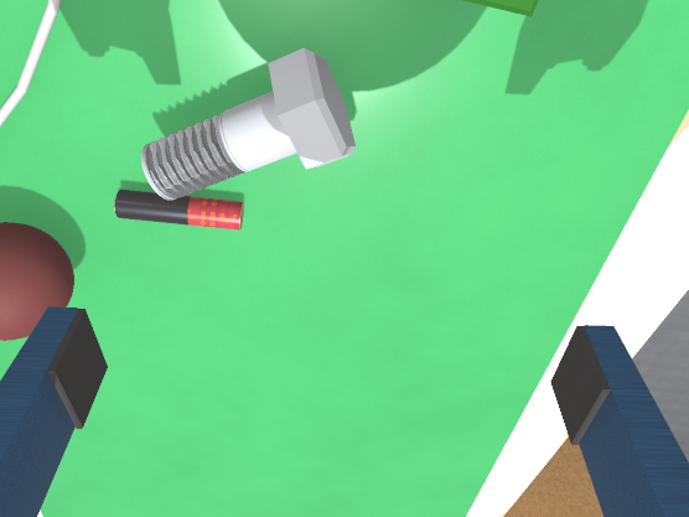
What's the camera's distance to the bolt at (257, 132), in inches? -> About 6.3 inches.
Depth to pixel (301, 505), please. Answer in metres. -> Its depth is about 0.355 metres.
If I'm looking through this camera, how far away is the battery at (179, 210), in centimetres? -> The depth is 19.4 centimetres.
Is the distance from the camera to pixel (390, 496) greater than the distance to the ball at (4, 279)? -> Yes.
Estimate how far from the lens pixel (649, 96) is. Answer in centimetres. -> The depth is 17.9 centimetres.
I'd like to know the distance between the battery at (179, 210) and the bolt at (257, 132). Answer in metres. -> approx 0.052 metres
